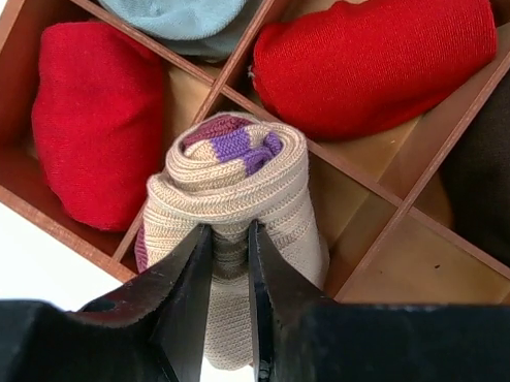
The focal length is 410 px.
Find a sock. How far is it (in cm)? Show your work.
Pixel: (97, 110)
Opposite edges: (93, 226), (101, 22)
Size in the image = √((101 - 93)² + (226 - 22)²) = 204 px
Real size ≈ 8.3 cm
Distance from the camera = focal length × real size / size in the image = 410 × 8.3 / 204 = 16.7 cm
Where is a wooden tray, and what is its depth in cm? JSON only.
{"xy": [382, 207], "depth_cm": 16.9}
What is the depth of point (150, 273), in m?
0.10
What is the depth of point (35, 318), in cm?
3.8
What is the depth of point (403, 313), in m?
0.03
